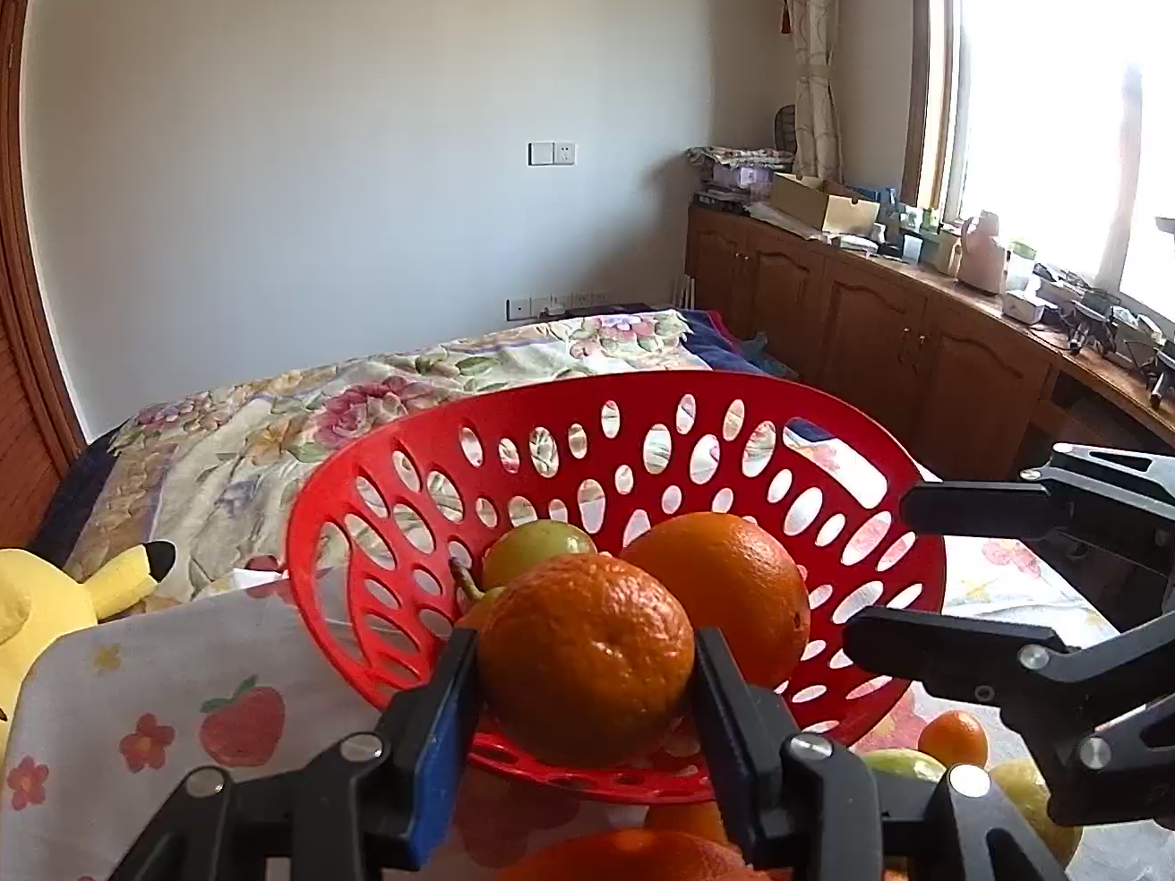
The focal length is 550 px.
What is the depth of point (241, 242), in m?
1.40
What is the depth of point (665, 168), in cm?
184.1
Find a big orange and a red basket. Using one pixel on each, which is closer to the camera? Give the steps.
Big orange: pixel (586, 648), depth ≈ 9.5 cm
Red basket: pixel (605, 454), depth ≈ 29.9 cm
Compare the depths: 9.5 < 29.9
Answer: big orange
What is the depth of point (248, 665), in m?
0.23
